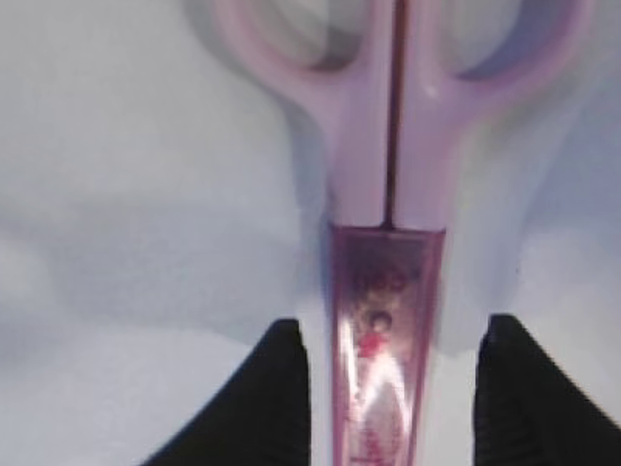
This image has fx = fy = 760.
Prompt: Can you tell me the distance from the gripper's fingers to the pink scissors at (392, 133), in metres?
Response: ~0.033 m

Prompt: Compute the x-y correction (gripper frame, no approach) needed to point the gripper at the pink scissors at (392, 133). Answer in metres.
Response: right by 0.001 m, up by 0.032 m

